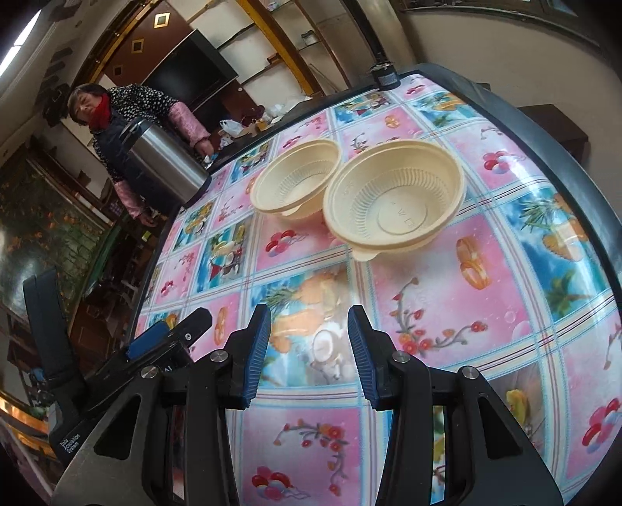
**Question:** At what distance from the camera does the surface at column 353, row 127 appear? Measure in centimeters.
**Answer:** 39.6 centimeters

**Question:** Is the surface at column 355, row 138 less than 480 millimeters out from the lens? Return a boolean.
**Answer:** True

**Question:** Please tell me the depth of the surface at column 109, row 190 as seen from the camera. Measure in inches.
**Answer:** 98.5 inches

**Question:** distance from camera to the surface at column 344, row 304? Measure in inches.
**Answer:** 8.8 inches

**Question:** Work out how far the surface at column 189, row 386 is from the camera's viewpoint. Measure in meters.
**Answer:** 0.062 meters

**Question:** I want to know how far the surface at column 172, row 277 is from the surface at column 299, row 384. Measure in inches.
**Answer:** 14.9 inches

